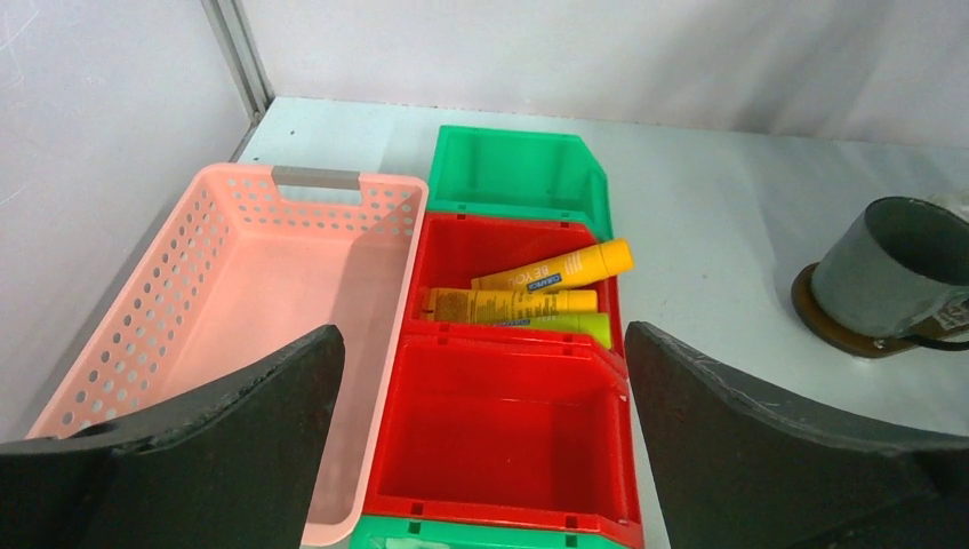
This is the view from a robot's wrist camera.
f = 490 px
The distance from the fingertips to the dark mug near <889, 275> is 37.2 centimeters.
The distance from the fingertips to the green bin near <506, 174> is 40.0 centimeters.
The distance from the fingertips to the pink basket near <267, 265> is 39.2 centimeters.
